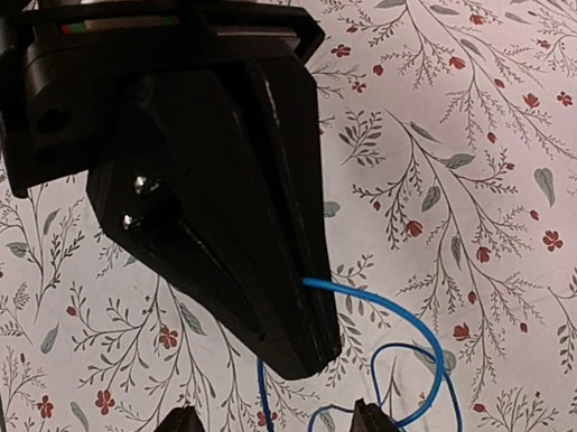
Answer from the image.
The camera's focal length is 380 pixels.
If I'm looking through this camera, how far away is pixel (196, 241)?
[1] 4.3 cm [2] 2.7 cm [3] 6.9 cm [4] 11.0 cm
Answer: [4] 11.0 cm
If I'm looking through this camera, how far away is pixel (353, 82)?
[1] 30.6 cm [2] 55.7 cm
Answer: [1] 30.6 cm
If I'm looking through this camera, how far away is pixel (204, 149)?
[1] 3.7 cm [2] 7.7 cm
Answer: [2] 7.7 cm
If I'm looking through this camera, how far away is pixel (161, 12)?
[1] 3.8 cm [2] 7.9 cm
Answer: [2] 7.9 cm
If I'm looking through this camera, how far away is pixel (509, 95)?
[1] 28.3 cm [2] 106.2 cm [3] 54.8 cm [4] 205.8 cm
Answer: [1] 28.3 cm
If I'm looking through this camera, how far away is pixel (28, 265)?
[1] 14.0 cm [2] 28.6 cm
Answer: [2] 28.6 cm
